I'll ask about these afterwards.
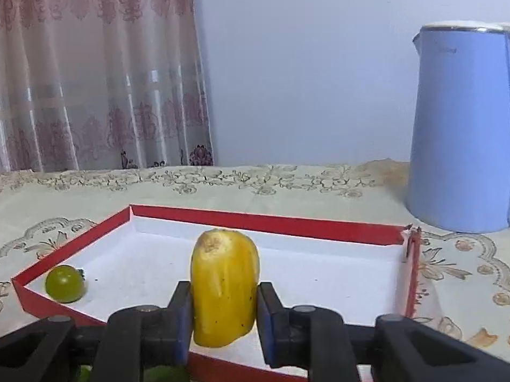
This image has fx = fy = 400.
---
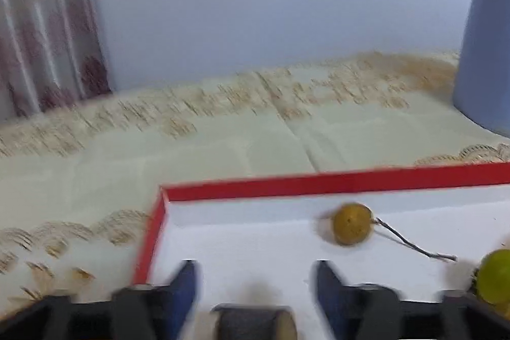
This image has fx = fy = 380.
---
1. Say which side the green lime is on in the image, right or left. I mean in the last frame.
right
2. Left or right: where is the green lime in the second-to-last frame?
left
